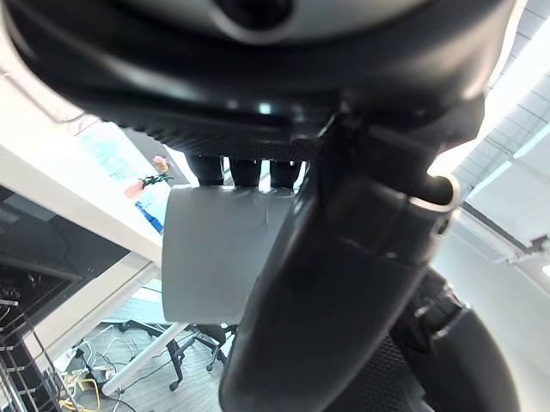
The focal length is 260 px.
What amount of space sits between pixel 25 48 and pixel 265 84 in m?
0.043

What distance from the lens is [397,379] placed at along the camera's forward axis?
9.8cm

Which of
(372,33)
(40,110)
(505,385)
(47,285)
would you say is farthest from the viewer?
(40,110)

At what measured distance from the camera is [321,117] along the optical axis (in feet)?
0.180

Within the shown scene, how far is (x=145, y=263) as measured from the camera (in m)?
0.666

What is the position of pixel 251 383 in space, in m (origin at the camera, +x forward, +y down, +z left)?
(0.076, 0.049, 0.010)

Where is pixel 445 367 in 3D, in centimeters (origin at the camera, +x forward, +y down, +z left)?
(9.3, 5.4, -5.6)

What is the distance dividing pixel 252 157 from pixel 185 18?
4.3 cm

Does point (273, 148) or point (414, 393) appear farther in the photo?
point (414, 393)

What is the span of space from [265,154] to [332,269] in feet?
0.128

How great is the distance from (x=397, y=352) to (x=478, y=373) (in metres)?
0.027

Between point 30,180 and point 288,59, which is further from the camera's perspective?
point 30,180

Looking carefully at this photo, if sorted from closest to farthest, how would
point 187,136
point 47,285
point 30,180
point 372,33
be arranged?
point 372,33, point 187,136, point 30,180, point 47,285

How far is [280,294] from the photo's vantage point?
6.2cm

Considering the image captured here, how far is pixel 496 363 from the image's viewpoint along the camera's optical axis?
0.094m

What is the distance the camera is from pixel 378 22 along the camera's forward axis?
0.041 m

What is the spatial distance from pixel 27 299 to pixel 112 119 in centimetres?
61.3

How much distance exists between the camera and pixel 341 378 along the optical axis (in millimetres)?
69

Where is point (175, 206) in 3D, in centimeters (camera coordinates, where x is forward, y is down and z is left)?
(10.5, -0.4, 4.5)

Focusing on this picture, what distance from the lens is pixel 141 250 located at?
1.768 feet

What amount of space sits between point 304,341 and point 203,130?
5.8 cm

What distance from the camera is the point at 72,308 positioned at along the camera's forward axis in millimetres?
584

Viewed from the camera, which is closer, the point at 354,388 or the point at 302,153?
the point at 302,153
